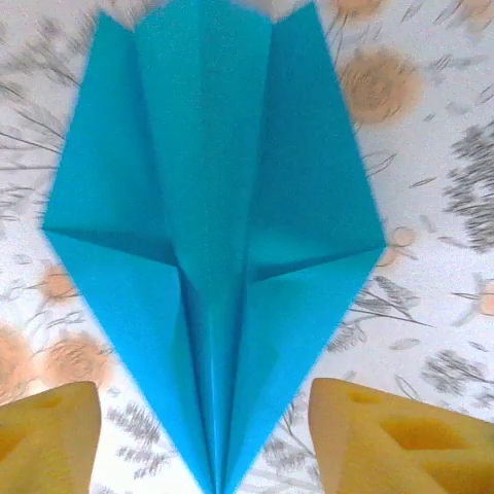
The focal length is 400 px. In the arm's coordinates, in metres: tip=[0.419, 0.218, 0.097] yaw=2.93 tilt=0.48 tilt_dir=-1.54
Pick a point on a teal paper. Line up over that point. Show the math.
Teal paper: at (212, 223)
Going straight down, the gripper lands at: (220, 353)
Error right in the image ≈ -0.003 m
Error up in the image ≈ 0.045 m
Image right, in the arm's axes = (cos(yaw), sin(yaw)) = (cos(2.93), sin(2.93)) = (-0.978, 0.210)
Image up, in the arm's axes = (-sin(yaw), cos(yaw)) = (-0.210, -0.978)
Move = error right × image right + error up × image up = -0.003 × (-0.978, 0.210) + 0.045 × (-0.210, -0.978) = (-0.007, -0.045) m
New position = tip + move = (0.419, 0.218) + (-0.007, -0.045) = (0.412, 0.173) m
Distance to move = √((-0.007)² + (-0.045)²) = 0.046 m
Lined up before the move (within 0.02 m)? 0.046 ≥ 0.02, so no
